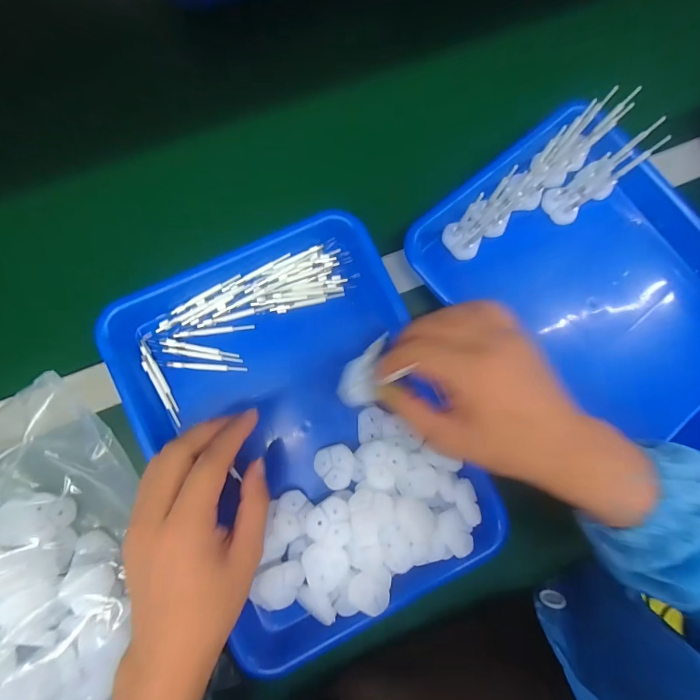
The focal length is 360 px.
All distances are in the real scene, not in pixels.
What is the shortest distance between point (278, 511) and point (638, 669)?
263mm

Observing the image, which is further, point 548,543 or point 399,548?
point 548,543

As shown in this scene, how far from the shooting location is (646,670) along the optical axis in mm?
223

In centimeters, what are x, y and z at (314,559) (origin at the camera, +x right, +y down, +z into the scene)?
(-2.8, 16.7, 28.4)

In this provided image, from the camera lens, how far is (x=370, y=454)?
302 mm

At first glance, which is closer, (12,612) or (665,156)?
(12,612)

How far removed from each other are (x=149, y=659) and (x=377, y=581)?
0.159 m

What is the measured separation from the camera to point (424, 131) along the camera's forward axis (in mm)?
746

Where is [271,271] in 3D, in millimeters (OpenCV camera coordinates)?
(-73, -73, 332)

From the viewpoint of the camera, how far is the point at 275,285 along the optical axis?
32.8cm

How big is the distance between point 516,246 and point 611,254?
96 millimetres

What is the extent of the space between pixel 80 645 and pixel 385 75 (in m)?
0.933

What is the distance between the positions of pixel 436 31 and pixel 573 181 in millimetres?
556

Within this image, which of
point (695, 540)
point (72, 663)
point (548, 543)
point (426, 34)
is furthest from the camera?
point (426, 34)

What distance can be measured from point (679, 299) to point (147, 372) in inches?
20.75

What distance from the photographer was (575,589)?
0.310 m

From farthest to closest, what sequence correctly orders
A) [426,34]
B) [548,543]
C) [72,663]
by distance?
[426,34] > [548,543] > [72,663]

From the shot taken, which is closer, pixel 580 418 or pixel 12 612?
pixel 580 418

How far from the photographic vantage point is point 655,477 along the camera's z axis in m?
0.223

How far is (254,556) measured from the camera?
0.241 meters

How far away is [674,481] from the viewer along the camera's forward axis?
0.221 m

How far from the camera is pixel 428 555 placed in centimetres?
29.3

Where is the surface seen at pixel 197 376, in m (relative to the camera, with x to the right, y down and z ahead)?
(-0.136, 0.024, 0.319)
